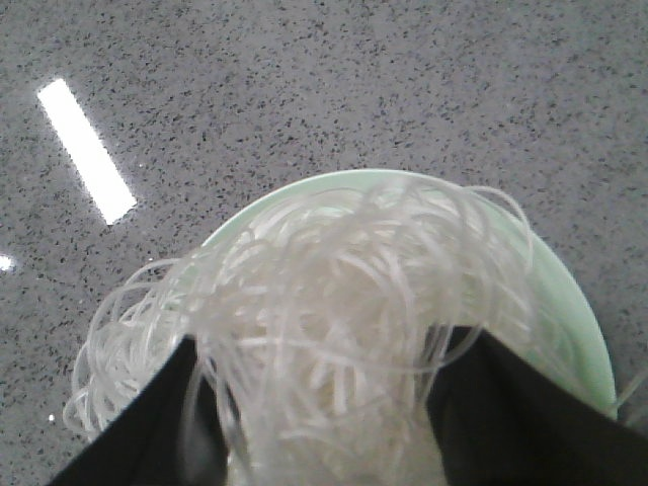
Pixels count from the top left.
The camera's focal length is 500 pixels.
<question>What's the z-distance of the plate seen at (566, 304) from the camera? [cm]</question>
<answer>18.9 centimetres</answer>
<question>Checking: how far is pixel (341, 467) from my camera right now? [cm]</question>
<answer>12.5 centimetres</answer>
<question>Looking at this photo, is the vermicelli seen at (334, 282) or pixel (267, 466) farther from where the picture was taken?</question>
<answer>the vermicelli seen at (334, 282)</answer>
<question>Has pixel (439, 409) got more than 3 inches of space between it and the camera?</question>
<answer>yes</answer>
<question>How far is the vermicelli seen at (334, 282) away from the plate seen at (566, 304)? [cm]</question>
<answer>9.6 centimetres</answer>
